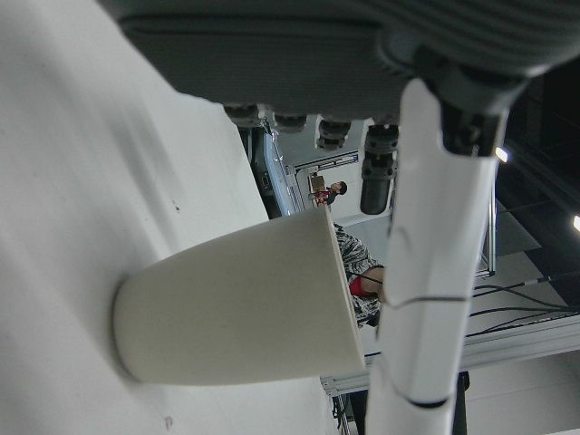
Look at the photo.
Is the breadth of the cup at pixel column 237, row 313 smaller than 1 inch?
no
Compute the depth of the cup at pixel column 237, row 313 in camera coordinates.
Close to 6.6 inches.
